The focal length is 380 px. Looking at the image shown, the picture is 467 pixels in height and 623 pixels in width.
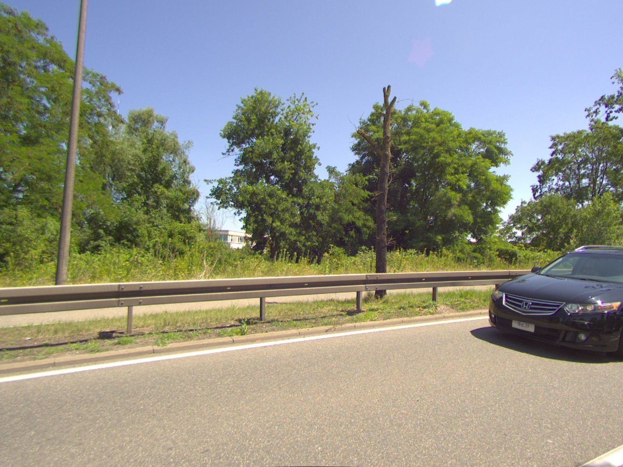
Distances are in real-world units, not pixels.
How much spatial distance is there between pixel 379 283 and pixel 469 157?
2022cm

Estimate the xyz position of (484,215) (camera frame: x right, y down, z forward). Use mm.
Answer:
(10975, -1136, 24244)

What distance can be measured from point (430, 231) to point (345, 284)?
726 inches

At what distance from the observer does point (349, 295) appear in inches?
348

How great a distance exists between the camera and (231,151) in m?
22.8

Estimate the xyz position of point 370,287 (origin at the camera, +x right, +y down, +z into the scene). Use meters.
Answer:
(1.07, 0.94, 6.98)

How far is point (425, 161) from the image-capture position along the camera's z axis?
24573 mm

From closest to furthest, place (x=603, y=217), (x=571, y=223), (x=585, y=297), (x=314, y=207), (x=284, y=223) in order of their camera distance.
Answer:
(x=585, y=297)
(x=284, y=223)
(x=314, y=207)
(x=603, y=217)
(x=571, y=223)

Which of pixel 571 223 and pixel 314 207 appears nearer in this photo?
pixel 314 207

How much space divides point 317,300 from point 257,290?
7.94ft

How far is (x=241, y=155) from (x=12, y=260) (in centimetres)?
1214

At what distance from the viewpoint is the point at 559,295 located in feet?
18.1

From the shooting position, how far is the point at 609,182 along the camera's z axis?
34.3 metres

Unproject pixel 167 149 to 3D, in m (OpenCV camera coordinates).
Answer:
(-10.52, -5.92, 28.14)

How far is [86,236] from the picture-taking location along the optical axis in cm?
2036

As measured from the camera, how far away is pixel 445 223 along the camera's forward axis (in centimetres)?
2667

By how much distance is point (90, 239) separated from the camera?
66.5 ft

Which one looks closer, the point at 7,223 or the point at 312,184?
the point at 7,223

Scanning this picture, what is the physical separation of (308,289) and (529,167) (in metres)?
42.4

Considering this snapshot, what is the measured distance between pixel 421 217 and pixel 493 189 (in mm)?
4851

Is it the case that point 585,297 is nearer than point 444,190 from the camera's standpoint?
Yes

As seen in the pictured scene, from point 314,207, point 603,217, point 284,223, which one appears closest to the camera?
point 284,223

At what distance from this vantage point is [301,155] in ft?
69.2
